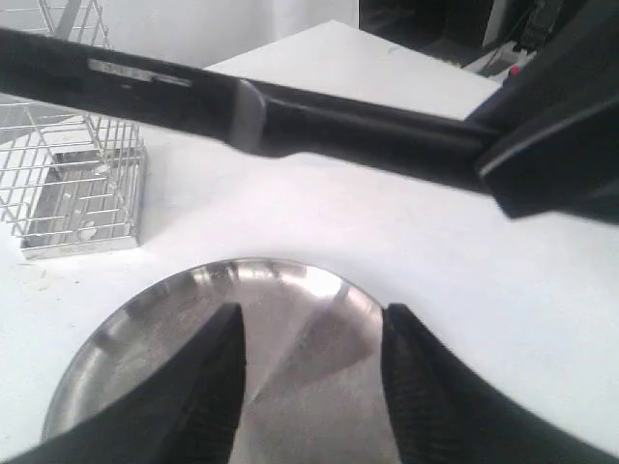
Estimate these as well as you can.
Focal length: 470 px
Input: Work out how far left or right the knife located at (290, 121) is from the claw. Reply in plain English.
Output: About 0.6 cm left.
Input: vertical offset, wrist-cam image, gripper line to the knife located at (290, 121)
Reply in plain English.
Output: 5.3 cm up in the wrist view.
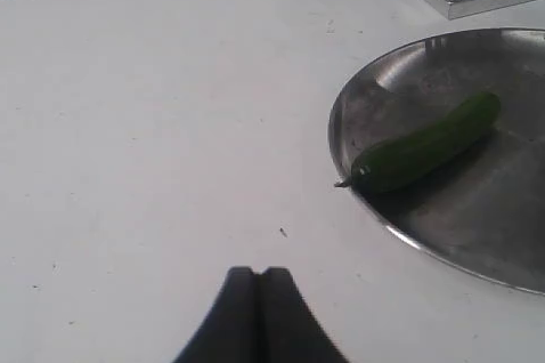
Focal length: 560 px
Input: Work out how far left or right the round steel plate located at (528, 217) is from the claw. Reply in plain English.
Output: About 14.9 cm right.
